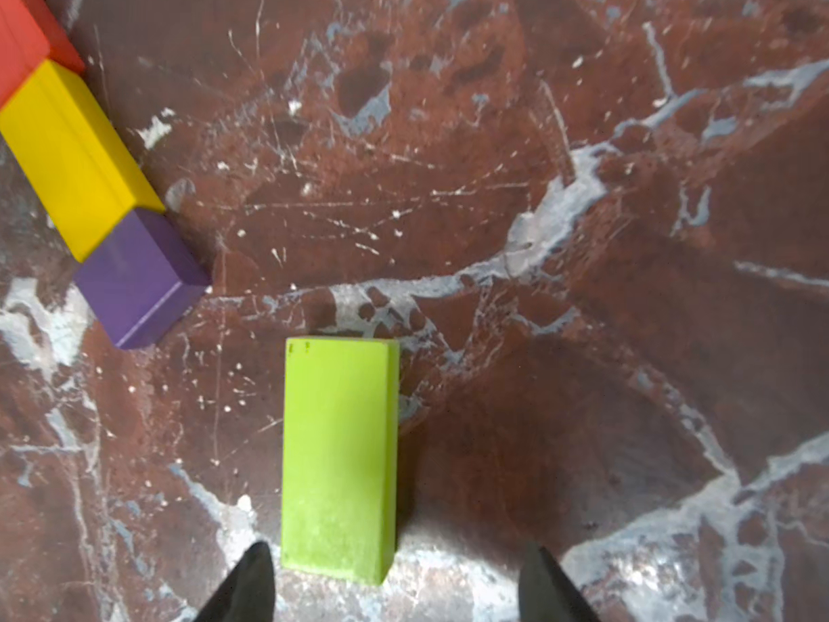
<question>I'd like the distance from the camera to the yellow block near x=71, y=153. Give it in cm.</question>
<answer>14.7 centimetres or so.</answer>
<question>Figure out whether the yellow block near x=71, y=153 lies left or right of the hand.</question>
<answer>That's left.</answer>
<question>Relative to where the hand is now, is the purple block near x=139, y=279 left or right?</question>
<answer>Left, no doubt.</answer>
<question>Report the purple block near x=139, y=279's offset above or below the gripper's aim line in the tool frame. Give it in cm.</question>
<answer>The up/down offset of the purple block near x=139, y=279 from the tool axis, in the tool frame, is 3.1 centimetres up.</answer>
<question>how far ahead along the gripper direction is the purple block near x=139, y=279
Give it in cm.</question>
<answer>6.5 centimetres or so.</answer>
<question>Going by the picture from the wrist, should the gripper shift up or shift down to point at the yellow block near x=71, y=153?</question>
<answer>Shift up, then it points at the yellow block near x=71, y=153.</answer>
